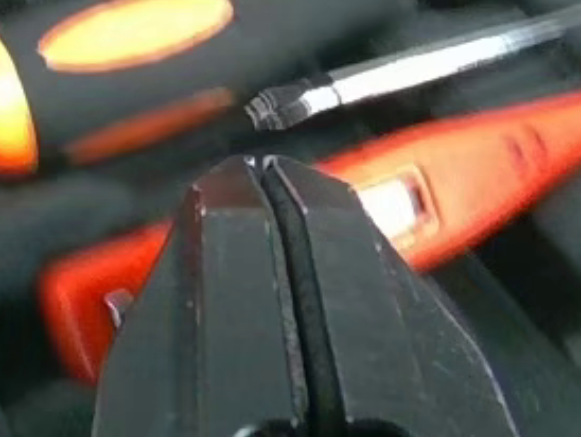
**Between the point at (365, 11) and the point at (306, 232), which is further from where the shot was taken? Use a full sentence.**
Of the pair the point at (306, 232) and the point at (365, 11), the one farther out is the point at (365, 11).

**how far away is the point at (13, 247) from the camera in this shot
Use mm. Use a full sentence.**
The point at (13, 247) sits 98mm from the camera.

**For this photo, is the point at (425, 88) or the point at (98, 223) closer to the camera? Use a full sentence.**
Of the point at (98, 223) and the point at (425, 88), the one nearer the lens is the point at (98, 223).

